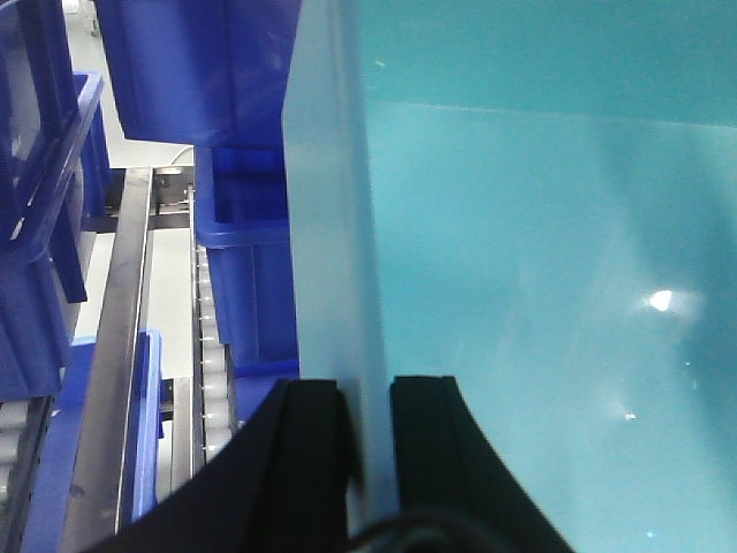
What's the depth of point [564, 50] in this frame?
22.6 centimeters
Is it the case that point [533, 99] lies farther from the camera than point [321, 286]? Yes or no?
yes
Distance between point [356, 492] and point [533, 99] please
18.3 centimeters
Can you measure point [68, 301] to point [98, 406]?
13.7 centimeters
